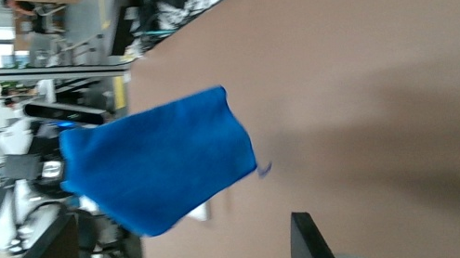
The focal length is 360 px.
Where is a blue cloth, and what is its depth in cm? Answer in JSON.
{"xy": [151, 165], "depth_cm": 40.7}
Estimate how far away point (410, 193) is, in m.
0.495
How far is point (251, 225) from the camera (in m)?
0.833
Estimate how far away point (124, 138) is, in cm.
40.7
